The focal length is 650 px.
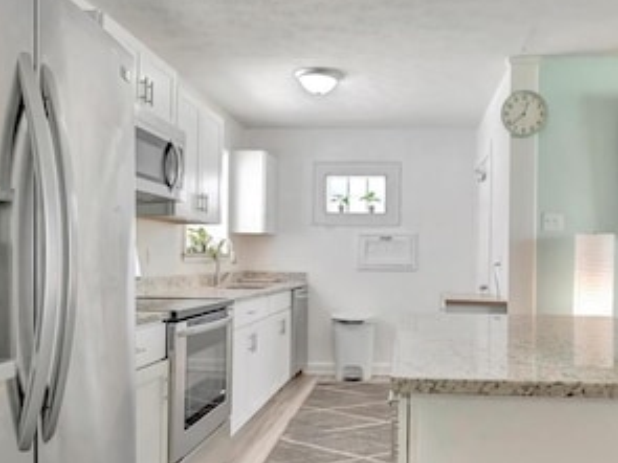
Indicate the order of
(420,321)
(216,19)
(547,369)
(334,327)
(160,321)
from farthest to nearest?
(334,327) > (216,19) > (160,321) > (420,321) > (547,369)

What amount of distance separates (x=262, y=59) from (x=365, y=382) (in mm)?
3046

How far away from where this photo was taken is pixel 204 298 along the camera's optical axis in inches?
138

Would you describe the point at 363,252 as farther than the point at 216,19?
Yes

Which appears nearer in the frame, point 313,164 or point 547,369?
point 547,369

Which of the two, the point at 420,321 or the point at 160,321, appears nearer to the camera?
the point at 420,321

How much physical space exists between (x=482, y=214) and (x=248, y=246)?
7.36ft

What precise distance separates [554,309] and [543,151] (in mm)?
950

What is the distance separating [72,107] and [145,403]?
134 cm

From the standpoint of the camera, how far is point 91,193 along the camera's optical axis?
1711 millimetres

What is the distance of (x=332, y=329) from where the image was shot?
612 cm

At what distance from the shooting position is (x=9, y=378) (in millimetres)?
1362

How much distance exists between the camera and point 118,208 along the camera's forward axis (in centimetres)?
190

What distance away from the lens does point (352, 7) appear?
316 cm

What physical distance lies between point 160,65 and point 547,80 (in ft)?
7.57

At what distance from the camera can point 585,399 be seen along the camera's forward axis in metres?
1.13

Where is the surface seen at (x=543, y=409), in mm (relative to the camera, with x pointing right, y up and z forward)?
(431, -327, 1145)

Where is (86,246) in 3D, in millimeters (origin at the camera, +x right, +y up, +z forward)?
(-536, -39, 1683)

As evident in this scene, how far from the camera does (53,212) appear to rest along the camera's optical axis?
1.37 metres

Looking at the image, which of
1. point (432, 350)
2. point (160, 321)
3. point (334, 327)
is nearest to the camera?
point (432, 350)

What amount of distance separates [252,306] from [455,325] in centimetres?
244

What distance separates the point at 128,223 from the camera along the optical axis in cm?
199

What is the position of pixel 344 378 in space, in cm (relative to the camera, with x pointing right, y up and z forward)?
(34, -132, 582)
